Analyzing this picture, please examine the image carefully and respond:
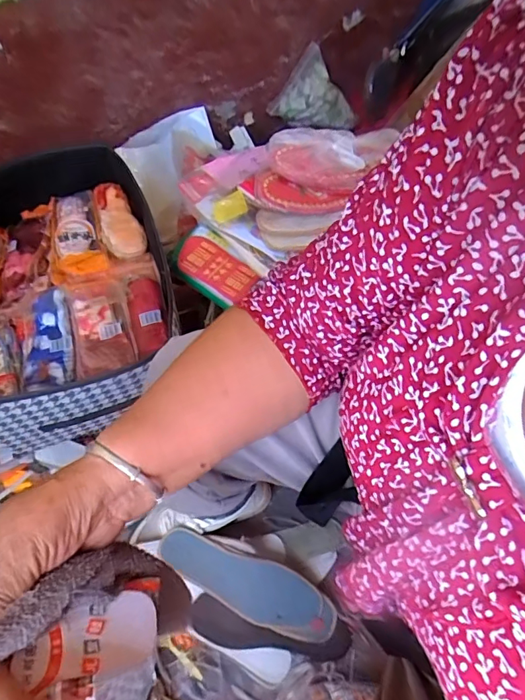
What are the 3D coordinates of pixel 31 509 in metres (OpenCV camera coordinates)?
(-0.138, 0.096, 0.288)

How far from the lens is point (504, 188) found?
0.21m

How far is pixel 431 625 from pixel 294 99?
4.549 ft

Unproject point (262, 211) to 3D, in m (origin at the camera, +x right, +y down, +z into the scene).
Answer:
(0.000, -0.190, 0.661)

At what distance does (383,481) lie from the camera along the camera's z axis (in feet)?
0.98

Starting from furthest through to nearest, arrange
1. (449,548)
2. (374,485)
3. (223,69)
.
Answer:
1. (223,69)
2. (374,485)
3. (449,548)

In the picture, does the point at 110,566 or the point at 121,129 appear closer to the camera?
the point at 110,566

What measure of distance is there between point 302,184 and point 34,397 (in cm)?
44.7

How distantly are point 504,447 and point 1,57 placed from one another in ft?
3.48

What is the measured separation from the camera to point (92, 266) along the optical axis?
0.78 m

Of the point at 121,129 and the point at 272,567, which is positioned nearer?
the point at 272,567

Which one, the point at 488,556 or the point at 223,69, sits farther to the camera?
the point at 223,69

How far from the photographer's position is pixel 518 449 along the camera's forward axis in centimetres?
22.3

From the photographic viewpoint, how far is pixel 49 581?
280 millimetres

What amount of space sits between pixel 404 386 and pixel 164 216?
2.914 feet

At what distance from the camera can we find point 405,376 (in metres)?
0.27

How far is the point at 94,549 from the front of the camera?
12.36 inches

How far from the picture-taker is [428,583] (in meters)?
0.27

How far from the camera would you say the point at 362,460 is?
320mm

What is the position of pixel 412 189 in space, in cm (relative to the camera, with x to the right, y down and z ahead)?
(7.9, -8.4, 25.2)

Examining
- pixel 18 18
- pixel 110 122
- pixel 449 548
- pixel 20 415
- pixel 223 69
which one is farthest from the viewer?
pixel 223 69

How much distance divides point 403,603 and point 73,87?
1.10 metres

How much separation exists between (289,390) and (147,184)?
0.86m
